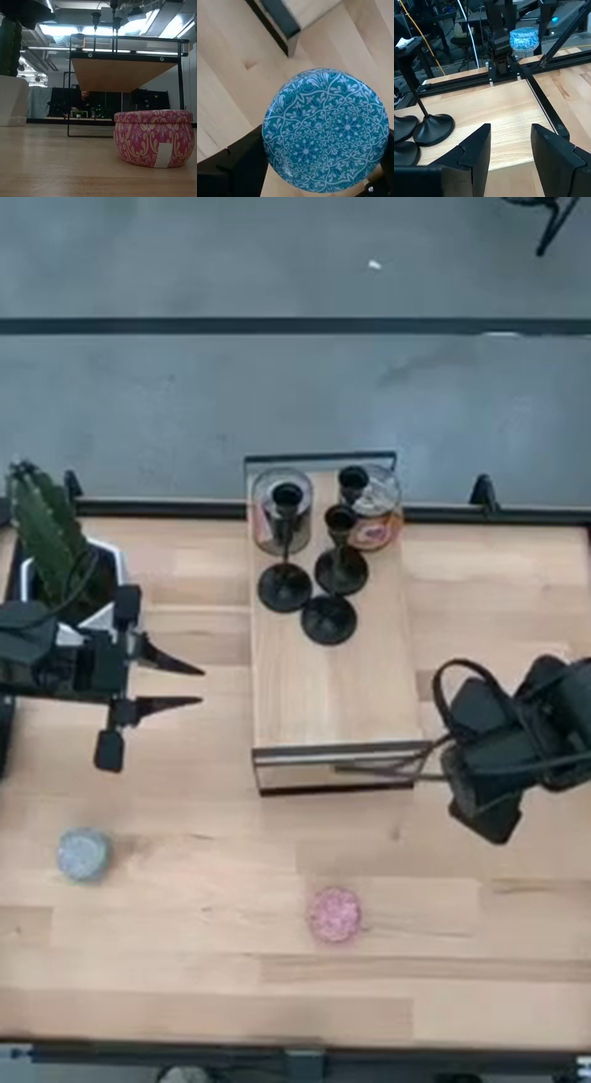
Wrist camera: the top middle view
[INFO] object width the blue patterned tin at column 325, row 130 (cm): 5.7
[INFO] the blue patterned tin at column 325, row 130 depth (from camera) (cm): 8.2
